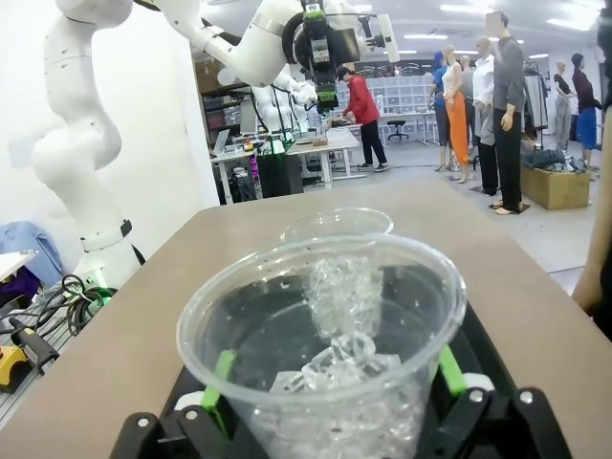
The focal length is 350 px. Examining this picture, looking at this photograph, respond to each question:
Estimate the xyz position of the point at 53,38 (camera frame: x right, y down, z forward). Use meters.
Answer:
(-0.486, -0.399, 0.476)

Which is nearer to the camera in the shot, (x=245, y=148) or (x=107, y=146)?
(x=107, y=146)

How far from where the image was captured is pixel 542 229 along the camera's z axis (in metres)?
2.492

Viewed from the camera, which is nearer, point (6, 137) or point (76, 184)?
point (76, 184)

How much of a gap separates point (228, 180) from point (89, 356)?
290.2 centimetres

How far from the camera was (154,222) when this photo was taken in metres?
1.826

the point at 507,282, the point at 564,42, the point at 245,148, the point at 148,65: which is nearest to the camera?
the point at 507,282

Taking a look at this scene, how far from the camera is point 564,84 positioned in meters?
4.076

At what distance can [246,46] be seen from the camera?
55.1 centimetres

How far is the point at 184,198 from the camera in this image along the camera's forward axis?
179.3 cm

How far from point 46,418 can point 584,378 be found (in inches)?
17.74

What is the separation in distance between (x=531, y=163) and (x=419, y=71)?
2.878 metres

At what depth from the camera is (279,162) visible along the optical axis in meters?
2.950

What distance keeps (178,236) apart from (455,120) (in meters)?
4.246

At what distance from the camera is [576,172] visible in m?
2.665

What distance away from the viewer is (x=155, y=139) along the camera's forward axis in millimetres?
1655

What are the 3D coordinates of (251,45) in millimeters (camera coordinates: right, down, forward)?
(-85, -344, 546)

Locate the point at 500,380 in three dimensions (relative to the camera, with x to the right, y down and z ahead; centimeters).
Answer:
(14.1, 9.8, 20.2)

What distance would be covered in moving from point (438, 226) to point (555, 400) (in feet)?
1.113

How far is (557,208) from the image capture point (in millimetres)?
2831

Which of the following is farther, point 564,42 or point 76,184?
point 564,42

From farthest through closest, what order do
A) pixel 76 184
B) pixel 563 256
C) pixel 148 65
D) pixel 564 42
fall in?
pixel 564 42
pixel 563 256
pixel 148 65
pixel 76 184

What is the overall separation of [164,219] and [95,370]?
1.632m
